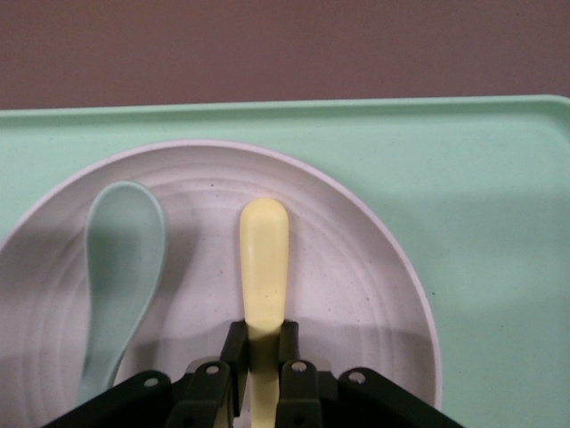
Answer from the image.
**How much distance separates the camera from point (329, 16)? No need to be exact. Use a full sentence.**
From the lens, point (329, 16) is about 18cm away.

**Is the separation between the plate at pixel (356, 267) and the camera under 10cm? Answer yes or no.**
No.

**From the plate at pixel (356, 267), how far is the fork at pixel (264, 259)? No need to be exact. Use a full sentence.**
The actual distance between the plate at pixel (356, 267) and the fork at pixel (264, 259) is close to 4cm.

**Estimate the camera's range to the fork at pixel (264, 259). No need to be exact. Use a full sentence.**
In this image, the depth of the fork at pixel (264, 259) is roughly 15cm.

